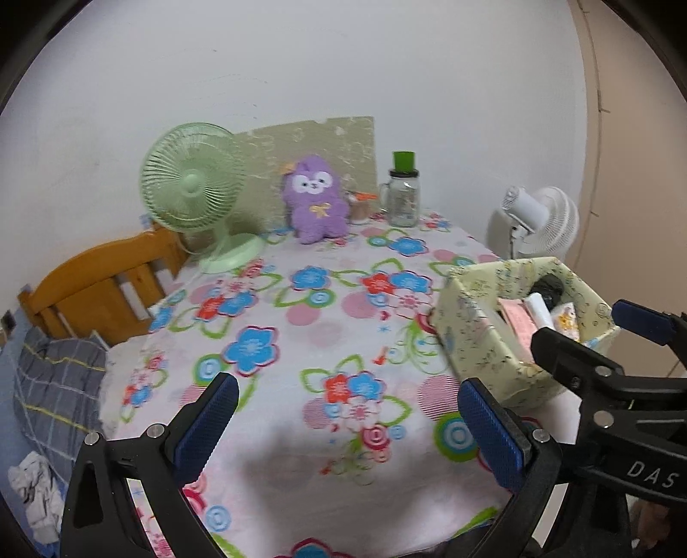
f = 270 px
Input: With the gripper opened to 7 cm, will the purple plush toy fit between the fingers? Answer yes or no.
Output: no
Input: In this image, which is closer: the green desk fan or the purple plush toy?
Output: the green desk fan
